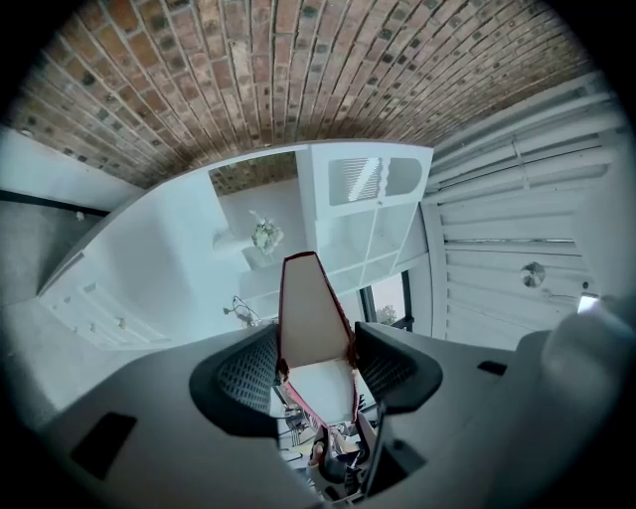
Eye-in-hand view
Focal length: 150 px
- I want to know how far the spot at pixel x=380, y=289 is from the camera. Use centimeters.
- Looks like 203.7 centimeters.
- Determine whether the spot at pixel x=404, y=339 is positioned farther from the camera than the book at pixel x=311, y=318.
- No
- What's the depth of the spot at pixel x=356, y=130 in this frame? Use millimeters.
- Looks like 735 millimeters.
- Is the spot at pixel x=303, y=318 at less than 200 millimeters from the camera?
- Yes
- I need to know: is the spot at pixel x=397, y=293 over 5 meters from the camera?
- No
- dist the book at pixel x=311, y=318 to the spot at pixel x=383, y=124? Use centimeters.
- About 107.7 centimeters.
